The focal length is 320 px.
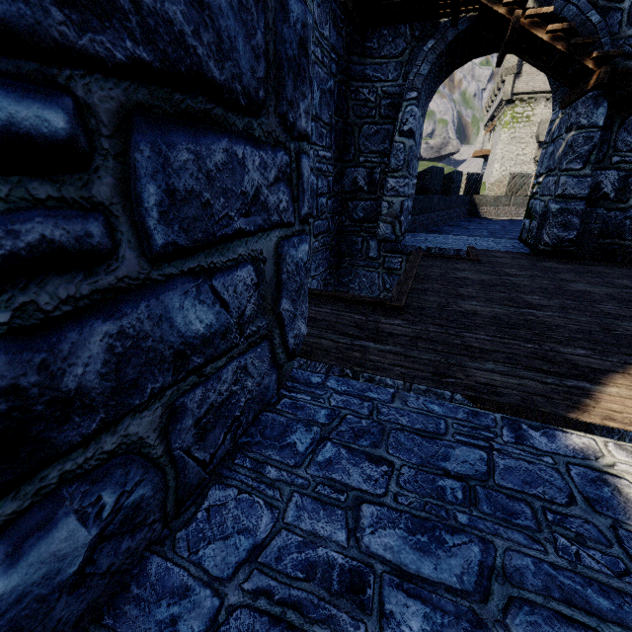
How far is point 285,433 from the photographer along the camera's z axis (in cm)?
170

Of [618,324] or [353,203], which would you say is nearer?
[618,324]

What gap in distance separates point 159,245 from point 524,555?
1666 millimetres

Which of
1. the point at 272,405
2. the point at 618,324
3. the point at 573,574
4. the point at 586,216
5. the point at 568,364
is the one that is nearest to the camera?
the point at 573,574

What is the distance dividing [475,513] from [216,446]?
114 cm

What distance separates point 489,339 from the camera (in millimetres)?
2814

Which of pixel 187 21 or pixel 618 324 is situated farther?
pixel 618 324

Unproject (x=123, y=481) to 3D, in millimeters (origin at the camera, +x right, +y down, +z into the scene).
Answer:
(-592, 510, 974)

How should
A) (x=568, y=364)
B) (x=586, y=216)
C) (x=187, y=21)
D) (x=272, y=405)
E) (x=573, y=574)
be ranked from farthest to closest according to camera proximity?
(x=586, y=216)
(x=568, y=364)
(x=272, y=405)
(x=573, y=574)
(x=187, y=21)

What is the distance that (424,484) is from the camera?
1.43m

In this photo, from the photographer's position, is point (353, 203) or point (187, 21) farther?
point (353, 203)

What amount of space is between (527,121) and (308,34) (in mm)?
42254

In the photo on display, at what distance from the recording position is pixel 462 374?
2.26m

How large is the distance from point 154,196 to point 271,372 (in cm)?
117

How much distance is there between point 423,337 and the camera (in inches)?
111

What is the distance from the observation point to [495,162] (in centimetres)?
3506

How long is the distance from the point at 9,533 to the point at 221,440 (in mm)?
814

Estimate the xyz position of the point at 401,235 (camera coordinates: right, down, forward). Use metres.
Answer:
(2.00, -1.88, 7.40)

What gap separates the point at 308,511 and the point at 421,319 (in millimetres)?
2312

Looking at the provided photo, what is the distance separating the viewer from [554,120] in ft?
22.7

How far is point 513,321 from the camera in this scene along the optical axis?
321 centimetres

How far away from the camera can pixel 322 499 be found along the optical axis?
1.35 m

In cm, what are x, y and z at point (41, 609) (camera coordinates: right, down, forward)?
(-69, 74, 80)
